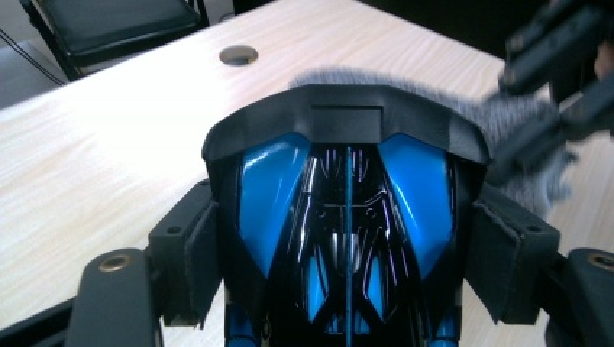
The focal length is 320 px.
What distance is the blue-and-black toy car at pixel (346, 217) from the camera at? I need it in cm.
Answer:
7.6 cm.
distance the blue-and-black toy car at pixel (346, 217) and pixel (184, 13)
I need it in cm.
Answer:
110.0 cm.
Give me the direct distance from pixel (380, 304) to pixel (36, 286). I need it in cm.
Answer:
24.8 cm.
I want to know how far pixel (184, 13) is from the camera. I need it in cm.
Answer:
97.0 cm.
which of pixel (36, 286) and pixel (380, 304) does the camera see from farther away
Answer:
Pixel (36, 286).
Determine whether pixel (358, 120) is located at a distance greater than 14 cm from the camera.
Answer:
No.
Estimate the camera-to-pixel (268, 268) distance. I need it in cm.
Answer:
7.7 cm.
